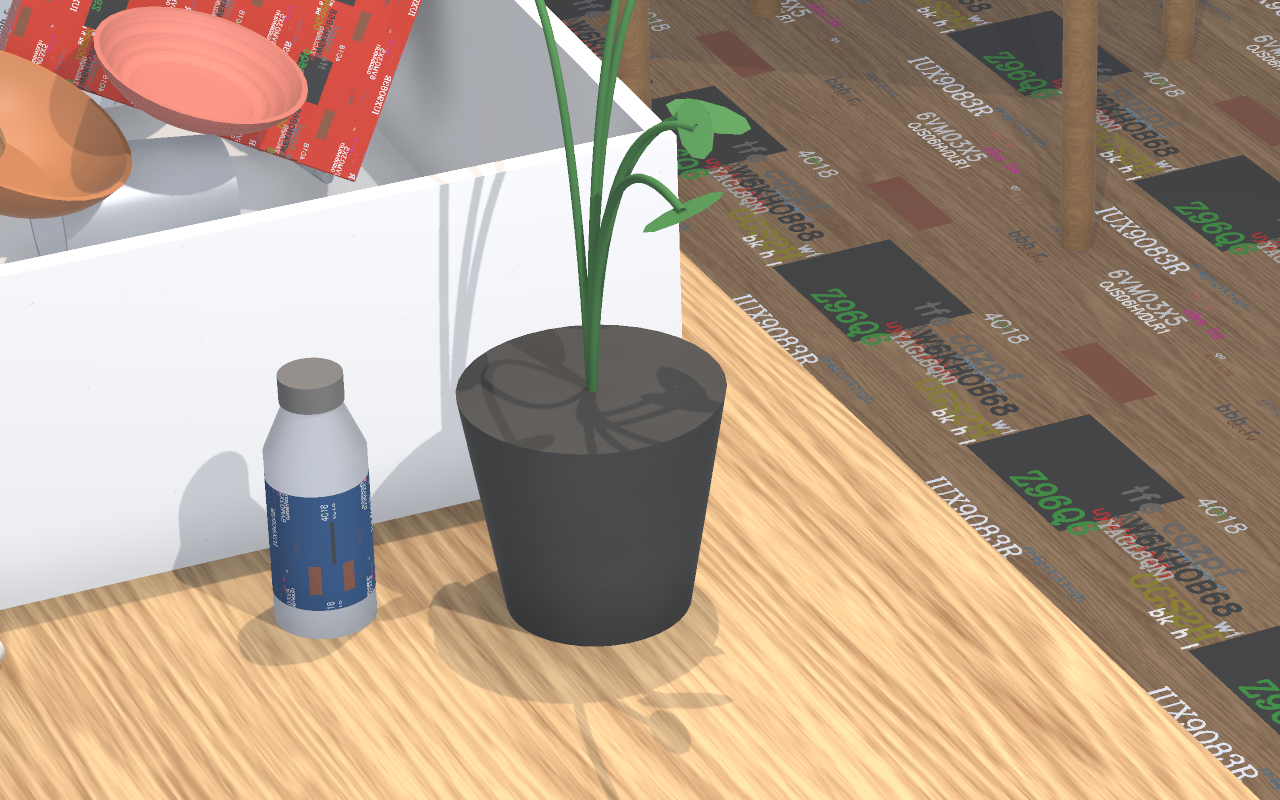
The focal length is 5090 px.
1. distance from camera to the bottle at [318, 506]? Give it in cm.
229 cm
2. Less than 100 cm from the camera: is that where the bowl at [199, 70] is? Return a boolean.
false
3. Between the point at [148, 735] and the bowl at [199, 70], what's the distance? Give it in cm.
47 cm
4. Depth estimate for the point at [813, 118], please. Give it in cm.
440 cm
5. Tell me the distance from the viewpoint to the point at [265, 457]. Give it in cm.
230 cm
6. how far away is the point at [472, 103] from the camera in this shot
Give it in cm.
262 cm
7. Need the farther of the point at [115, 114] and the point at [148, 735] from the camera.
the point at [115, 114]
